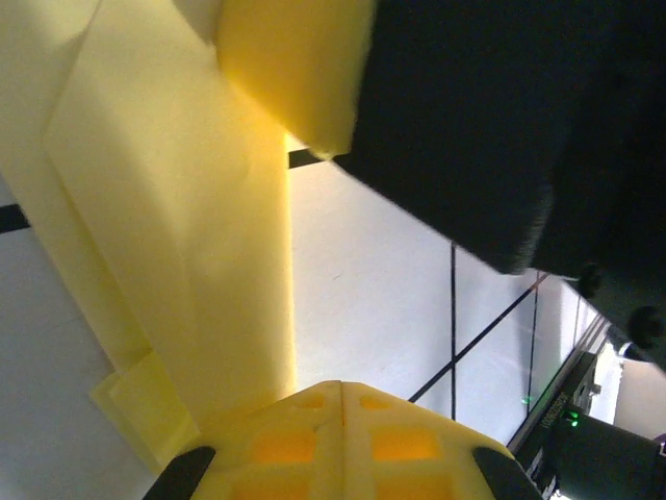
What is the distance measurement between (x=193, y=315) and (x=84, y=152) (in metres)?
0.037

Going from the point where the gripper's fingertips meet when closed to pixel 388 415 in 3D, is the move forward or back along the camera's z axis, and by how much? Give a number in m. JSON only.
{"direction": "back", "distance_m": 0.020}

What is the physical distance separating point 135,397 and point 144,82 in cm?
6.0

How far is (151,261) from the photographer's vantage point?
7.9 cm

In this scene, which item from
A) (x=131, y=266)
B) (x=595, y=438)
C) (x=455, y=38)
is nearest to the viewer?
(x=455, y=38)

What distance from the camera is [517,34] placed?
0.051 metres

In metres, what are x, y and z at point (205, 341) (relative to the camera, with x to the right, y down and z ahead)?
(-0.027, 0.019, 0.089)

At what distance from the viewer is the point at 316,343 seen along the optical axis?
11.7 cm

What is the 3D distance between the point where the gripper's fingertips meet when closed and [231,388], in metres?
0.025

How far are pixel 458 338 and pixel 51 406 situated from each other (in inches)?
6.02

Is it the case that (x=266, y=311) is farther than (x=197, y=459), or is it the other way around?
(x=266, y=311)

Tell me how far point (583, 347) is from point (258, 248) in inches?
14.82

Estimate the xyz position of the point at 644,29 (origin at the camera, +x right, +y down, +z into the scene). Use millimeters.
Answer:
(40, -28, 52)

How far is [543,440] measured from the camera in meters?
0.290

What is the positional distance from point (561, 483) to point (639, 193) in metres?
0.314

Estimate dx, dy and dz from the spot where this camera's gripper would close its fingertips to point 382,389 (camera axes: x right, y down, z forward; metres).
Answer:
(0.017, 0.014, 0.052)

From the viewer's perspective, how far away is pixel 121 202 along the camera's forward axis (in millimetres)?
74

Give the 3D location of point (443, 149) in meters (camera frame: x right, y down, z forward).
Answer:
(0.016, -0.015, 0.059)

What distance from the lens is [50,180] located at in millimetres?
66

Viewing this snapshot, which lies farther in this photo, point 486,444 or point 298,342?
point 298,342

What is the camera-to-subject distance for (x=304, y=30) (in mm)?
61

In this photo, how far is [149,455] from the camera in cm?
8.6

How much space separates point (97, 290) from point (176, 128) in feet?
0.110

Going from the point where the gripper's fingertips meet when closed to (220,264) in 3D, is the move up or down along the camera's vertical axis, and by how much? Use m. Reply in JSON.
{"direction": "up", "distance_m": 0.032}

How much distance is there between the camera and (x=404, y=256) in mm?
141

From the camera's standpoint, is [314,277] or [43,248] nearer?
[43,248]

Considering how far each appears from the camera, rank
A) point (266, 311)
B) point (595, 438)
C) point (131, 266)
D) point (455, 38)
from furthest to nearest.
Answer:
1. point (595, 438)
2. point (266, 311)
3. point (131, 266)
4. point (455, 38)
